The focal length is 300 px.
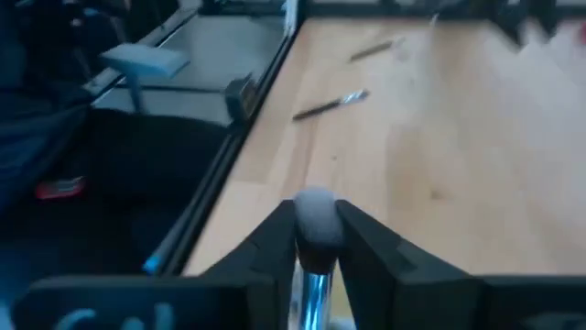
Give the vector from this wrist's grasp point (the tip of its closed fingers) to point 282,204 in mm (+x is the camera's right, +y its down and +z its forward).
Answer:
(-14, -6, -12)

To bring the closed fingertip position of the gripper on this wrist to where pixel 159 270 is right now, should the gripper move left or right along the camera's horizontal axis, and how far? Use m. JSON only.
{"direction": "left", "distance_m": 0.144}

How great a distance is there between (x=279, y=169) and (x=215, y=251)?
0.131 m

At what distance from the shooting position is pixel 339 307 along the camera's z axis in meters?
0.257

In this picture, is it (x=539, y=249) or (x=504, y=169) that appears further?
(x=504, y=169)

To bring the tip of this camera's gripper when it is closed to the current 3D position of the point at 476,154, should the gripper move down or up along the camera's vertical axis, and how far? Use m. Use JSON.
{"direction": "up", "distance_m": 0.034}

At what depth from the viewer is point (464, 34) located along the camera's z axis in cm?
64.0

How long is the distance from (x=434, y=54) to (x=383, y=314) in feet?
2.065

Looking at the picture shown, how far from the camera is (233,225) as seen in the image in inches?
13.03

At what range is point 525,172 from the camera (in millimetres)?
352

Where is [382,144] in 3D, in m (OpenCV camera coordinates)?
(0.123, -0.030, 0.406)

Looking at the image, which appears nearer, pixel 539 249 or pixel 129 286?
pixel 129 286

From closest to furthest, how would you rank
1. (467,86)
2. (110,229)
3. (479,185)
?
1. (479,185)
2. (110,229)
3. (467,86)

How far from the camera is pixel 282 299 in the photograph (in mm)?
63

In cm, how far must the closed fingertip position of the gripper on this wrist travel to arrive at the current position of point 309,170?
27.4

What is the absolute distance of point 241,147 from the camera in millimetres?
430

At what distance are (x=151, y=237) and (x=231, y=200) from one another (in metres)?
0.154

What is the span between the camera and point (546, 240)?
0.954ft

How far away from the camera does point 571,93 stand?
0.459 metres

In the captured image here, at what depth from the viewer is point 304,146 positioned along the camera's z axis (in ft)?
1.361

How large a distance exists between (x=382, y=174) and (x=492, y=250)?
0.136 m

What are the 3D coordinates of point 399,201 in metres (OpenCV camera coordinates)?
(0.122, 0.040, 0.338)

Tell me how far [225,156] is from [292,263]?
13.41 inches

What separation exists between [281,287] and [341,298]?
0.743 ft

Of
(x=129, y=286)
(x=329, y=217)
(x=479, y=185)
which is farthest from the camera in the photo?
(x=479, y=185)

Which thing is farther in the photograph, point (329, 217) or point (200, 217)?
point (200, 217)

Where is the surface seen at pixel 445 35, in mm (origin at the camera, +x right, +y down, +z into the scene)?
(333, -284, 642)
